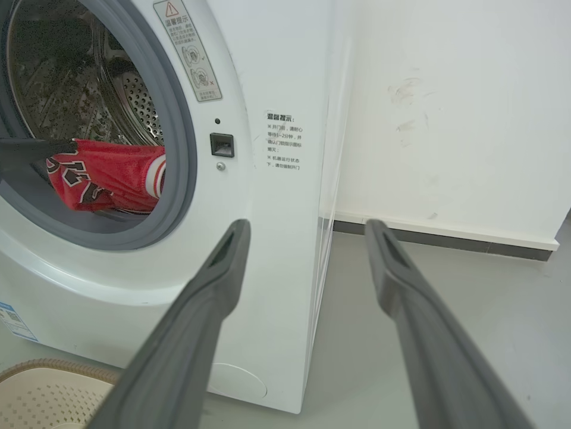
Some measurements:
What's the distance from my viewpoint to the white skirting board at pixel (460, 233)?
Looks like 876 millimetres.
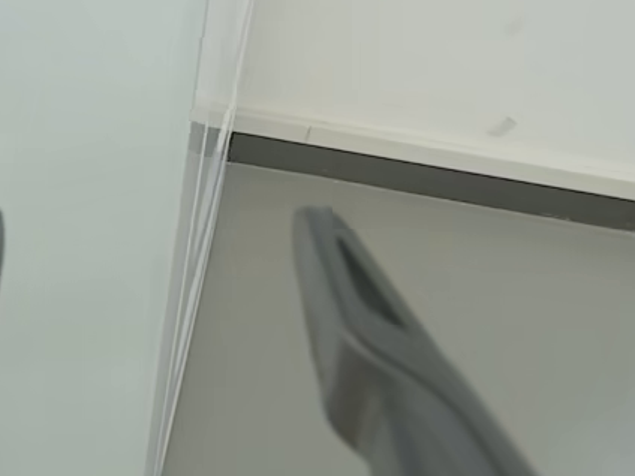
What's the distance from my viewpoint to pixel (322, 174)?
Looks like 957 millimetres.
